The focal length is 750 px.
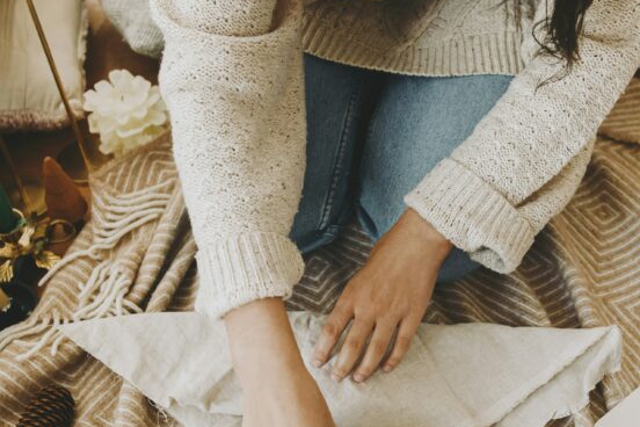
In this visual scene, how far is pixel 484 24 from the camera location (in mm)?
909

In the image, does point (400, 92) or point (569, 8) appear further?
point (400, 92)

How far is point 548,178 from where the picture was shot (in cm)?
81

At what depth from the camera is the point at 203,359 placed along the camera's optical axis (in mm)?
813

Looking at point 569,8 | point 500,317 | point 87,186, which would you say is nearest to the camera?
point 569,8

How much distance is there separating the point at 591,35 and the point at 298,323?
1.47 ft

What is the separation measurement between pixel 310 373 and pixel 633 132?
65 centimetres

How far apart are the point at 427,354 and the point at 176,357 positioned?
27 cm

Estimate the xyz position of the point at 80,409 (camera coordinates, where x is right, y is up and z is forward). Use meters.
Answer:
(-0.27, -0.22, 0.86)

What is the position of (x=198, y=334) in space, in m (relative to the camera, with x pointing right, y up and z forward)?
(-0.13, -0.13, 0.83)

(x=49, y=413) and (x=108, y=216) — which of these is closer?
(x=49, y=413)

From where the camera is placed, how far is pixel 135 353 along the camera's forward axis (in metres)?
0.82

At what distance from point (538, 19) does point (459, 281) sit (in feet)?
1.07

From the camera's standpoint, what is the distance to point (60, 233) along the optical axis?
3.43 feet

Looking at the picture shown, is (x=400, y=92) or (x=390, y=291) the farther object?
(x=400, y=92)

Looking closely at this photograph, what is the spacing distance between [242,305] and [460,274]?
322mm

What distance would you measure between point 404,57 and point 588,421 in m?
0.49

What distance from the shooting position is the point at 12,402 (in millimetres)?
861

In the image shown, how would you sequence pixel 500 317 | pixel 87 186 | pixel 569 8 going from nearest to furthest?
1. pixel 569 8
2. pixel 500 317
3. pixel 87 186

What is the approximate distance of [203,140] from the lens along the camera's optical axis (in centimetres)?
76

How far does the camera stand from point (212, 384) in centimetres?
79

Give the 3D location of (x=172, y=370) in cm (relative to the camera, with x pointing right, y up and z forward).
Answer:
(-16, -17, 82)

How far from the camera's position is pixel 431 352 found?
2.69 feet
